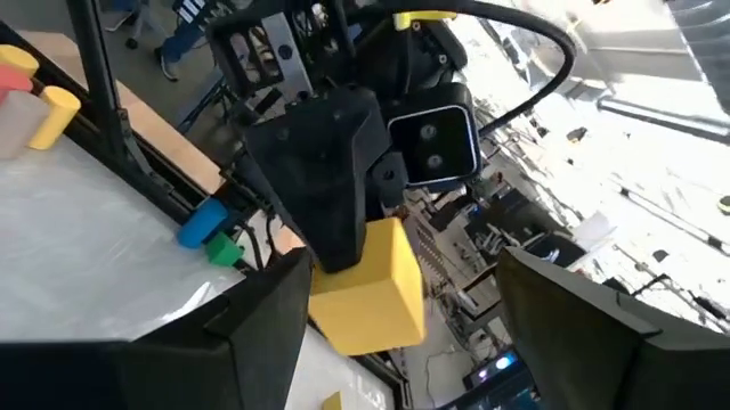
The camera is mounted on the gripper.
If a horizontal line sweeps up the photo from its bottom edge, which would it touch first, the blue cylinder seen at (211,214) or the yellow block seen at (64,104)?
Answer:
The blue cylinder.
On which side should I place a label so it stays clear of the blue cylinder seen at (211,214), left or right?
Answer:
Right.
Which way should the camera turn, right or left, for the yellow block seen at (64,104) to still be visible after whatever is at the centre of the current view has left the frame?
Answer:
Left.
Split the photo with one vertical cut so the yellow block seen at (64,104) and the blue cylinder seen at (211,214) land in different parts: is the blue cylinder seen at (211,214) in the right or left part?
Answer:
Right.
